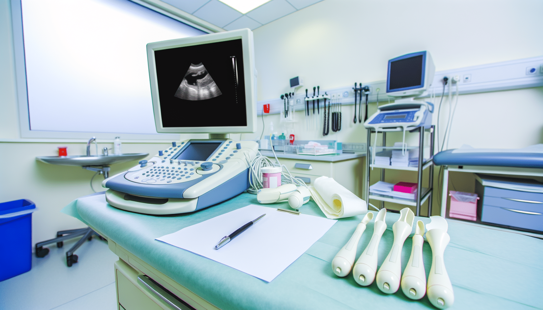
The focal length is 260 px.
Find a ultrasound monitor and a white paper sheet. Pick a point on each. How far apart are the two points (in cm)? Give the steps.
Ultrasound monitor: pixel (203, 83), depth ≈ 82.5 cm
White paper sheet: pixel (255, 240), depth ≈ 46.1 cm
Gap in the image plane ≈ 42.9 cm
Depth gap = 82.5 − 46.1 = 36.4 cm
Distance = √(gap in the image plane² + depth gap²) = √(42.9² + 36.4²) = 56.3 cm
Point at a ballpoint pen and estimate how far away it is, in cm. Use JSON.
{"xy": [237, 232], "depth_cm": 47.4}
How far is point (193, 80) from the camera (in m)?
0.83
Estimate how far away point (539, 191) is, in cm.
110.3
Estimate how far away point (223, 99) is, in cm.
80.9
